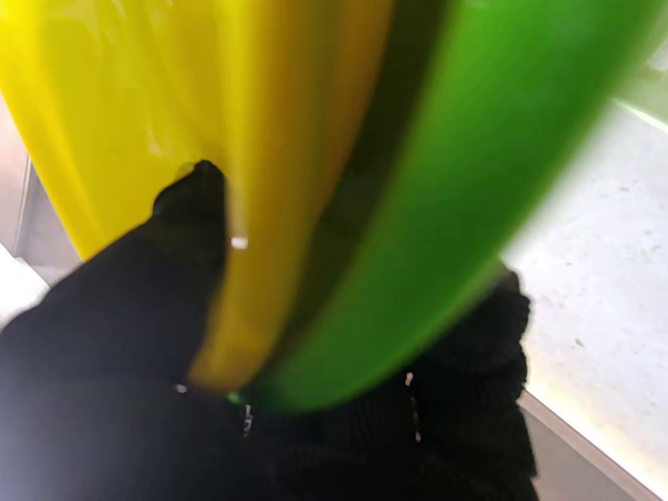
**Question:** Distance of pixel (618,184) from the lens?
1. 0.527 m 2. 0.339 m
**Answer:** 2

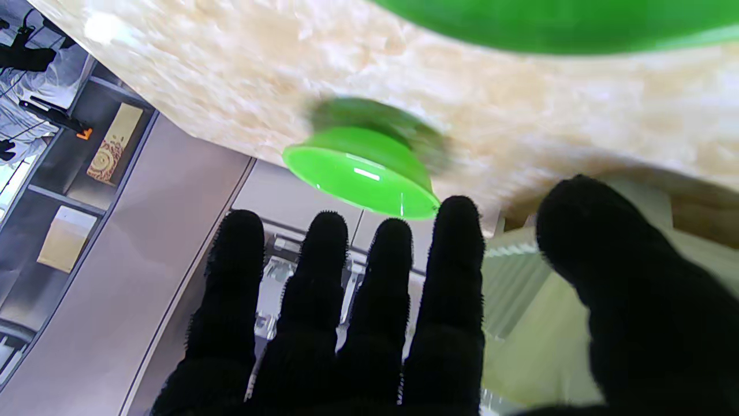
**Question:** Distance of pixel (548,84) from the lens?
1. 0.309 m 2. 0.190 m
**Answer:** 2

